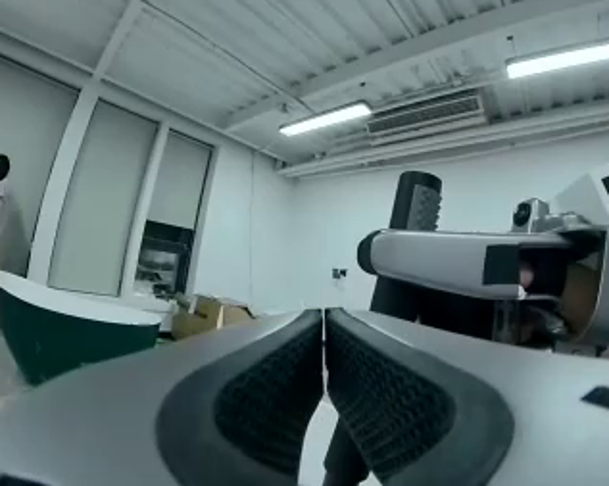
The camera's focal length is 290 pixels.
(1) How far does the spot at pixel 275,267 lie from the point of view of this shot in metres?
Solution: Roughly 4.77 m.
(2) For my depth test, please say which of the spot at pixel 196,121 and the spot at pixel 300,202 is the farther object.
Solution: The spot at pixel 300,202, I'd say.
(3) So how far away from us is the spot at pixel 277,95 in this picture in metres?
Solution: About 2.95 m.
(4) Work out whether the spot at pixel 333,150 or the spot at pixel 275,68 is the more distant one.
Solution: I think the spot at pixel 333,150.
